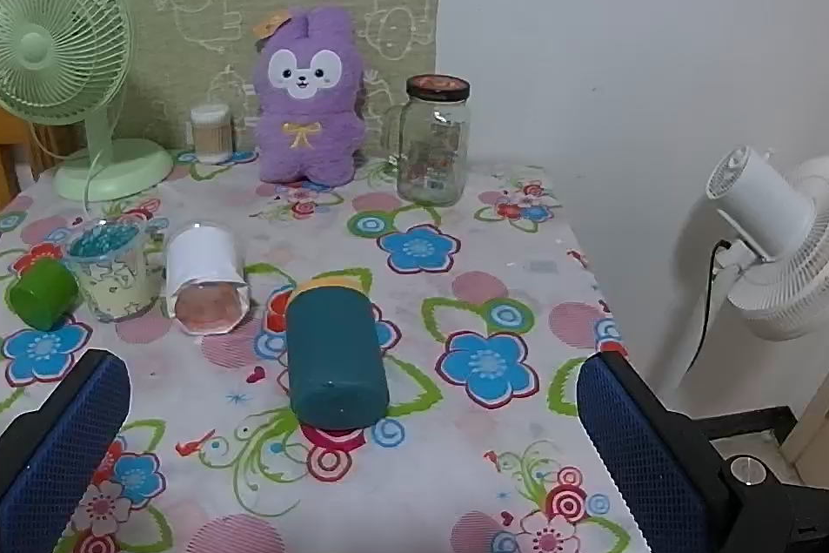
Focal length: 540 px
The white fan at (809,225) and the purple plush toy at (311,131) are 0.70 m apart.
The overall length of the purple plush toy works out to 0.22 m.
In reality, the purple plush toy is 0.12 m wide.
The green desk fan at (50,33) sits 0.50 m from the camera.
